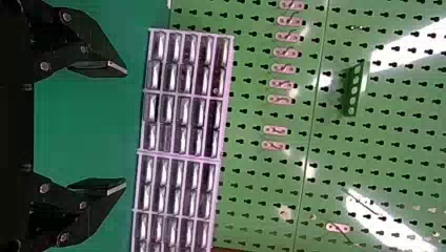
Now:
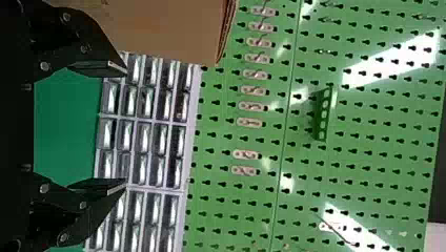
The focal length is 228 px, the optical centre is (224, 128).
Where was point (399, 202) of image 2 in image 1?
[429, 178]
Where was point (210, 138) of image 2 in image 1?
[242, 114]
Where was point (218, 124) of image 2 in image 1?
[249, 101]
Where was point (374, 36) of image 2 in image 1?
[411, 9]
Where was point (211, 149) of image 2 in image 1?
[243, 125]
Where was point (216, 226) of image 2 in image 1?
[246, 197]
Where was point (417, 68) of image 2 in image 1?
out of view
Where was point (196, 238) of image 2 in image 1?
[228, 208]
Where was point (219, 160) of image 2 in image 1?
[250, 135]
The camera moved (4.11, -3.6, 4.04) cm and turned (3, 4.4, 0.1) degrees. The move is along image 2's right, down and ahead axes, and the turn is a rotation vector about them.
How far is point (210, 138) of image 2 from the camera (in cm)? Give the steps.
Match in image 1: (242, 114)
Lens distortion: small
With the camera's turn undone = (242, 114) rotated by (-3, -4.4, -0.1) degrees = (224, 126)
Parallax in x = 224 − 210 = 14 px
Pixels from centre = 224 − 224 = 0 px
Depth = (focal length × move right − pixels from centre × move ahead) / parallax = (228 × 4.11 − 0 × 4.04) / 14 = (937.08 − 0) / 14 = 937.08 / 14 = 66.9 cm
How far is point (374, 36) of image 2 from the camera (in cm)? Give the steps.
Match in image 1: (411, 9)
Lens distortion: small
With the camera's turn undone = (411, 9) rotated by (-3, -4.4, -0.1) degrees = (379, 30)
Parallax in y = 30 − 36 = -6 px, too small to triangulate
Depth by eye ≈ 69.7 cm
